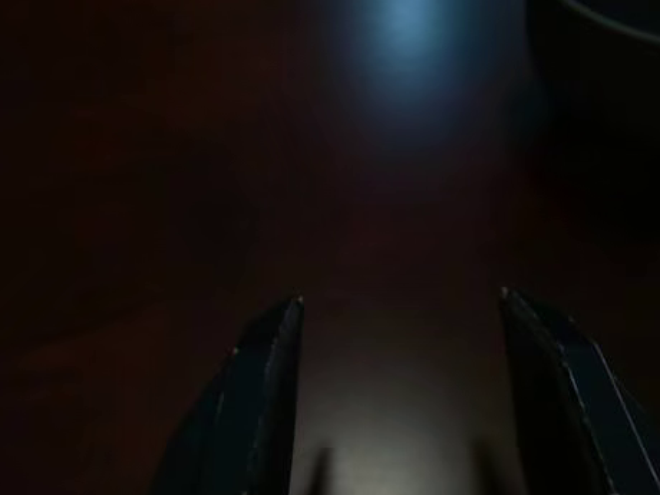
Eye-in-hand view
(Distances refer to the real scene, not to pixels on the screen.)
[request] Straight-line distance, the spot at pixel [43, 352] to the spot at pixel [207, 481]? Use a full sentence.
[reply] Taking depth into account, the spot at pixel [43, 352] and the spot at pixel [207, 481] are 12.4 centimetres apart.
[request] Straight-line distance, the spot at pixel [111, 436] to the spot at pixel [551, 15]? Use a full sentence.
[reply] Taking depth into account, the spot at pixel [111, 436] and the spot at pixel [551, 15] are 17.2 centimetres apart.
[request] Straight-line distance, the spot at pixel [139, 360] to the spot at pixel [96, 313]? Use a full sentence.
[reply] Taking depth into account, the spot at pixel [139, 360] and the spot at pixel [96, 313] are 2.3 centimetres apart.
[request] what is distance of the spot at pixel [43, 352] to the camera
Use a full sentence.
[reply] The depth of the spot at pixel [43, 352] is 17.1 centimetres.
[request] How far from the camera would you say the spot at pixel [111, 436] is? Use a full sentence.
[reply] Measured from the camera, the spot at pixel [111, 436] is 15.3 centimetres away.
